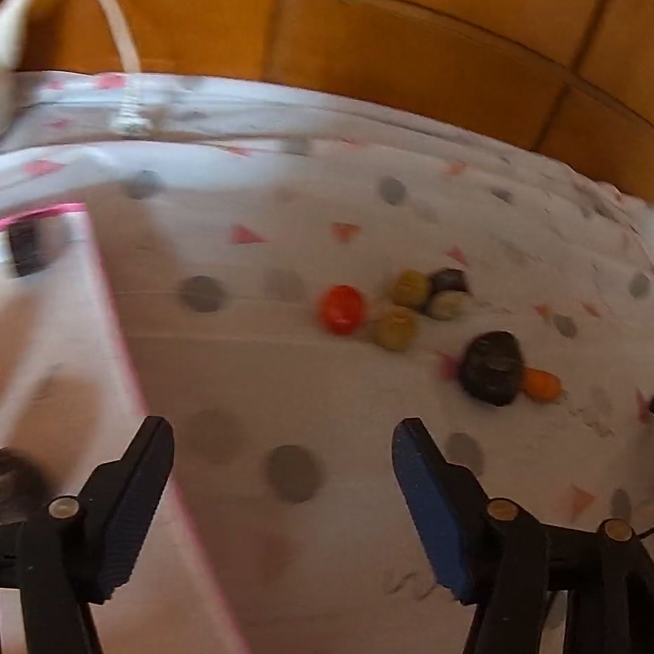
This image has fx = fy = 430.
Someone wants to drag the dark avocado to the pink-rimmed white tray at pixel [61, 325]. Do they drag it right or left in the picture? Left.
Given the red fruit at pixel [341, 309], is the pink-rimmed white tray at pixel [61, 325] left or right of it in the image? Left.
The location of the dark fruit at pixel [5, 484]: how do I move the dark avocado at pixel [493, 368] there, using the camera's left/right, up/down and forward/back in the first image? Left by 9.7in / down by 1.4in / back by 4.0in.
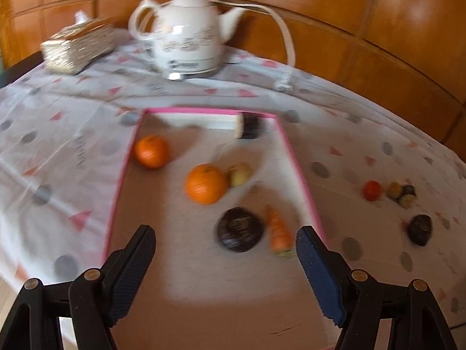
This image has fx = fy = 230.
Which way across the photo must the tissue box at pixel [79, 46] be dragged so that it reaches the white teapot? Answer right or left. Right.
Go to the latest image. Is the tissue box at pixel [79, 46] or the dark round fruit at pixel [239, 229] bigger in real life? The tissue box.
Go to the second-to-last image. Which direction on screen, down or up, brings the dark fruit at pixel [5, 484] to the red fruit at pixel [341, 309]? Up.
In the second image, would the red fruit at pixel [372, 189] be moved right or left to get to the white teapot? Left.
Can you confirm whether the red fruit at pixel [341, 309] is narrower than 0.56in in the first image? Nope.
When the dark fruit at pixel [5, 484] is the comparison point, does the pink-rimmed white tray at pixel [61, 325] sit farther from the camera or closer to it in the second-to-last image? Farther.
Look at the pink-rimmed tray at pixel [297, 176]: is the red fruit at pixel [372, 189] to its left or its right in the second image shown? Right.
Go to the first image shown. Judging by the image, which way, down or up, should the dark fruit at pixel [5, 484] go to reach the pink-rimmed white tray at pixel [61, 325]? Up.
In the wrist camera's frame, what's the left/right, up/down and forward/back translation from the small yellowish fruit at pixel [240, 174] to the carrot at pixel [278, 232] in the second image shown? Right by 1.3in / down by 2.1in / back by 1.6in.
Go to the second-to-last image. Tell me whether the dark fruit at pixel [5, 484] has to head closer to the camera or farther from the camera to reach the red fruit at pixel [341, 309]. Farther.
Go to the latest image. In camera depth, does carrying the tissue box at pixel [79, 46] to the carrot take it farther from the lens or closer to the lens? Closer.
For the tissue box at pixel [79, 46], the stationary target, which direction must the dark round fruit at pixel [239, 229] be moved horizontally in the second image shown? Left.
